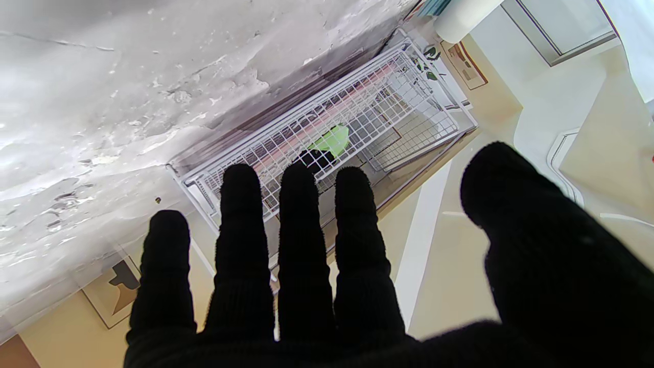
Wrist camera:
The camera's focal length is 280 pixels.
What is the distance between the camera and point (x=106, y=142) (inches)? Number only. 7.5
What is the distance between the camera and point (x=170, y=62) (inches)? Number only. 6.6
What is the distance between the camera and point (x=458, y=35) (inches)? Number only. 16.3
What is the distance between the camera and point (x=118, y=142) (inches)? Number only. 7.9
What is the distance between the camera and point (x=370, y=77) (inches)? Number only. 14.5
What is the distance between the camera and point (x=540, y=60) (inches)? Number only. 29.4
